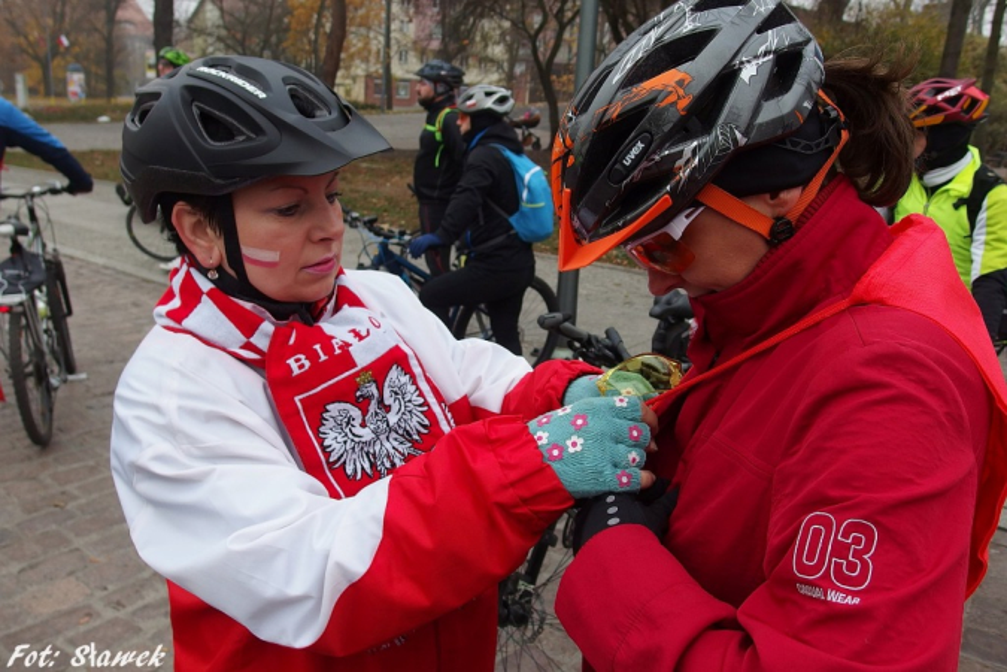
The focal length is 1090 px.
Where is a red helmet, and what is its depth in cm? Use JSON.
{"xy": [948, 102], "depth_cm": 398.4}
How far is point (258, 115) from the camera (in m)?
2.10
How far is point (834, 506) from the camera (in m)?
1.64
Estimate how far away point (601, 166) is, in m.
1.89
